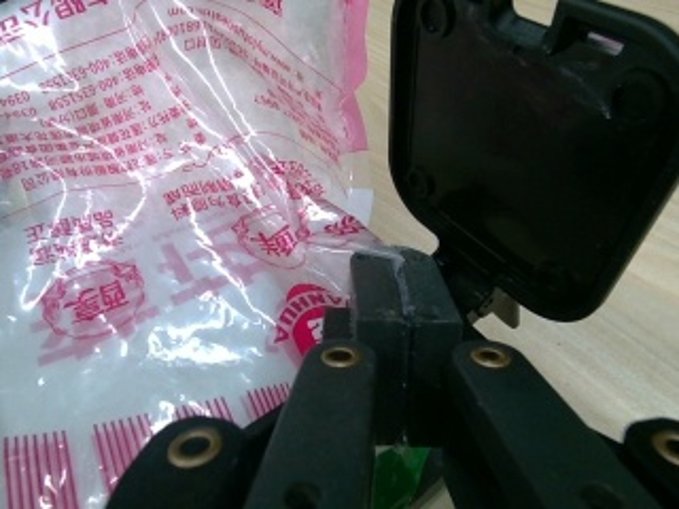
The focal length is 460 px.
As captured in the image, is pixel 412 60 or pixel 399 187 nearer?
pixel 412 60

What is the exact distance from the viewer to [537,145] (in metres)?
0.098

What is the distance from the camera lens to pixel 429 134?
127mm

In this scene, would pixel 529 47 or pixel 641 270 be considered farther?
pixel 641 270

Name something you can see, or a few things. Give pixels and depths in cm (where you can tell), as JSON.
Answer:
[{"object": "bag", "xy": [132, 213]}, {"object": "lid", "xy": [533, 149], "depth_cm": 10.0}]

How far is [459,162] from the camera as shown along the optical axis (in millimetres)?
123

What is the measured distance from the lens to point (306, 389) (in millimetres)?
64

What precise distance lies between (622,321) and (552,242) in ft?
0.411

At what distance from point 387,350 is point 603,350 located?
162 mm

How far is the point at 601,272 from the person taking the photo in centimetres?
9.9

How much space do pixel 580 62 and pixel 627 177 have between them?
0.075ft

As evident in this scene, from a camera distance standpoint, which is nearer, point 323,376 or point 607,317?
point 323,376

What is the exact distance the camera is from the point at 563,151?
0.307ft

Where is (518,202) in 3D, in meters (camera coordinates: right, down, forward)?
(0.044, -0.013, 0.111)

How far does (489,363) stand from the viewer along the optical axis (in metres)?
0.070

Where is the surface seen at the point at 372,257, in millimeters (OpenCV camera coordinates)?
(8, 1, 106)

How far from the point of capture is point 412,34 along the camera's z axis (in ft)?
0.373

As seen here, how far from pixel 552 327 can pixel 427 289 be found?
0.148 metres
